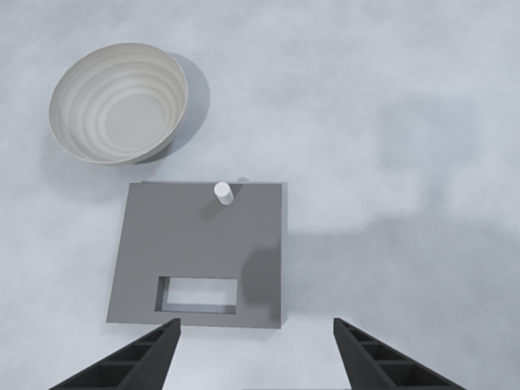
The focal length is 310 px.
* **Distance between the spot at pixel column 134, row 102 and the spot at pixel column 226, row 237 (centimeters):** 15.8
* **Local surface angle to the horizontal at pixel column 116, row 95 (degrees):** 28
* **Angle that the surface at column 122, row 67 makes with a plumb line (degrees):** 44
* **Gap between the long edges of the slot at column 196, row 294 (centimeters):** 2.4
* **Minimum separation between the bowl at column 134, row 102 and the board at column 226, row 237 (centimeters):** 1.4
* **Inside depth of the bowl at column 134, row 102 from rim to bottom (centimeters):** 3.2
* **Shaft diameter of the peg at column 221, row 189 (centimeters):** 1.1
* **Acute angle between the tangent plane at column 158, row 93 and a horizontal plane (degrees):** 28
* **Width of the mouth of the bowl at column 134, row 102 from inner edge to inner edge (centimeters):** 11.3
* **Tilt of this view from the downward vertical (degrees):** 19
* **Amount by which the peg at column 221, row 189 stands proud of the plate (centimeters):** 2.0
